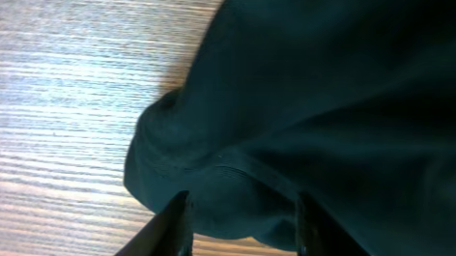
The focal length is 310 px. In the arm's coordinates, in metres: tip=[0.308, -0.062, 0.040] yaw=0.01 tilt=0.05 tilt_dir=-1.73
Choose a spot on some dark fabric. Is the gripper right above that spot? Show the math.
Dark fabric: at (365, 96)
Where the gripper would land: (245, 125)
Gap right in the picture ≈ 0.049 m
Gap up in the picture ≈ 0.015 m
Picture right, in the arm's axes = (cos(yaw), sin(yaw)) = (cos(0.01), sin(0.01)) = (1.000, 0.010)
Picture up, in the arm's axes = (-sin(yaw), cos(yaw)) = (-0.010, 1.000)
Move = gap right · picture right + gap up · picture up = 0.049 · (1.000, 0.010) + 0.015 · (-0.010, 1.000) = (0.049, 0.015) m
Goal = tip + move = (0.308, -0.062) + (0.049, 0.015) = (0.357, -0.047) m
Length of the move = √(0.049² + 0.015²) = 0.051 m
Lined up (within 0.02 m)? 0.051 ≥ 0.02, so no
